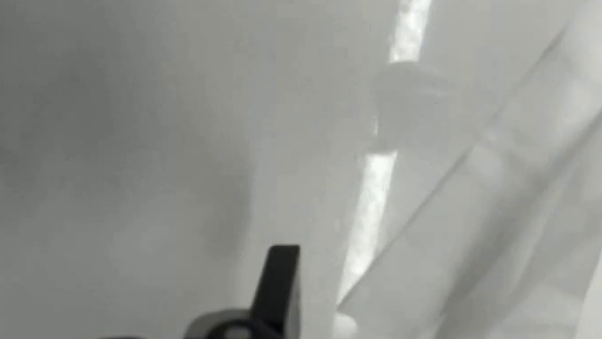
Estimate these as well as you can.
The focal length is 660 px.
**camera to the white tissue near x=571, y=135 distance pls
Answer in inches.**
7.4

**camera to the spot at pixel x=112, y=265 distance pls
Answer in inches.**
7.0

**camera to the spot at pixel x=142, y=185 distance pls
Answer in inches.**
6.7

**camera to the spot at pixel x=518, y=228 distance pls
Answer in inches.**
7.7

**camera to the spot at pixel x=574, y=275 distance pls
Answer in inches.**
8.1

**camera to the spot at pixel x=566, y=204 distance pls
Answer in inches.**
7.7

